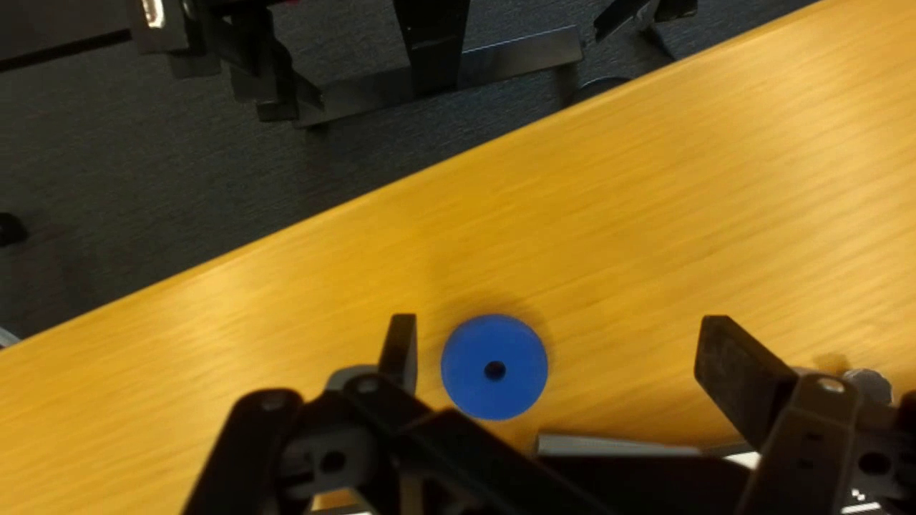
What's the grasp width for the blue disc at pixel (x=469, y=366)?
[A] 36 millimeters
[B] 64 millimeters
[A] 36 millimeters

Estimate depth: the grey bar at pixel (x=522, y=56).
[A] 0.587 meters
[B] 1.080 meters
[B] 1.080 meters

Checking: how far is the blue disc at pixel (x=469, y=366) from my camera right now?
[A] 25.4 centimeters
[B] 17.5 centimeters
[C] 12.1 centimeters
[B] 17.5 centimeters

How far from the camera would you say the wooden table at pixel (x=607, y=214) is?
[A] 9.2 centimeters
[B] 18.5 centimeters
[B] 18.5 centimeters

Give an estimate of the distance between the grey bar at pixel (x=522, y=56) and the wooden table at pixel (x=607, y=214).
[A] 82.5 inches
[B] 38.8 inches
[B] 38.8 inches

